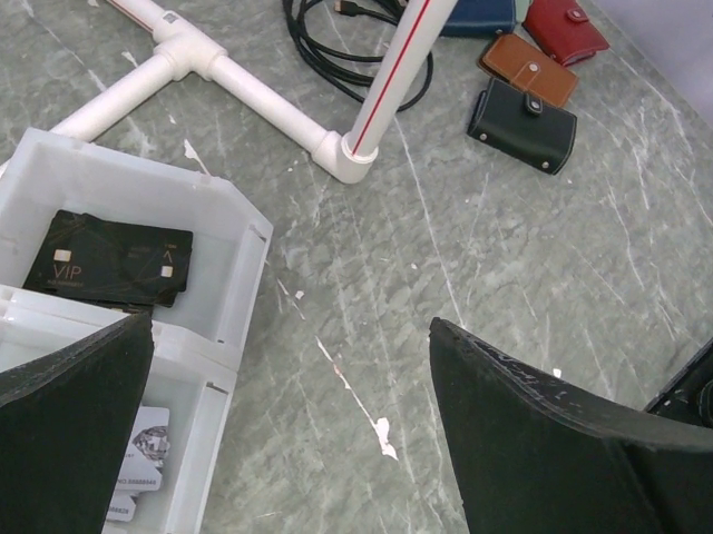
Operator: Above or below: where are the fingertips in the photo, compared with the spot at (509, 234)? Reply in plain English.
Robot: The fingertips appear below the spot at (509, 234) in the photo.
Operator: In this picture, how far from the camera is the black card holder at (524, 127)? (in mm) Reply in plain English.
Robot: The black card holder at (524, 127) sits 497 mm from the camera.
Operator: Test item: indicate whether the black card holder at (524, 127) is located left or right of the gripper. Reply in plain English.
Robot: The side of the gripper that the black card holder at (524, 127) is on is the right.
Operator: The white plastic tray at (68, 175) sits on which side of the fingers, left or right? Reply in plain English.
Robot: The side of the gripper that the white plastic tray at (68, 175) is on is the left.
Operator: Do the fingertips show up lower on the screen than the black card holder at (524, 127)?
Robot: Yes.
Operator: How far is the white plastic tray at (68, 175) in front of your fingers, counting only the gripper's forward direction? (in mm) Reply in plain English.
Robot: Along the tool axis, the white plastic tray at (68, 175) sits beyond the tool tip by 192 mm.
